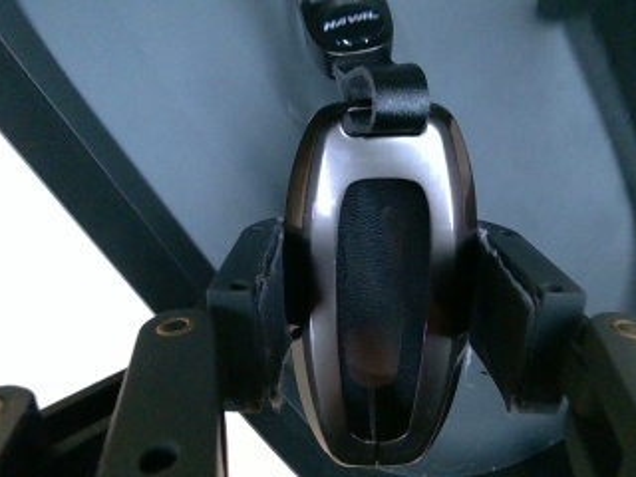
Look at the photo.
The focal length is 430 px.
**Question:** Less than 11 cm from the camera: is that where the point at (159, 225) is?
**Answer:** no

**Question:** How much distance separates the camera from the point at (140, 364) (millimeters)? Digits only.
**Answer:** 60

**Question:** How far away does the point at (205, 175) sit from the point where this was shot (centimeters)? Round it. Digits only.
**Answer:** 13

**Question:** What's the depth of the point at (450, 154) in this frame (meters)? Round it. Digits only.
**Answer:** 0.07

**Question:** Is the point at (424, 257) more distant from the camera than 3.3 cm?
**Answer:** yes

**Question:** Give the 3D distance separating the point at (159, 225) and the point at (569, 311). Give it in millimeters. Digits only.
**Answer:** 113

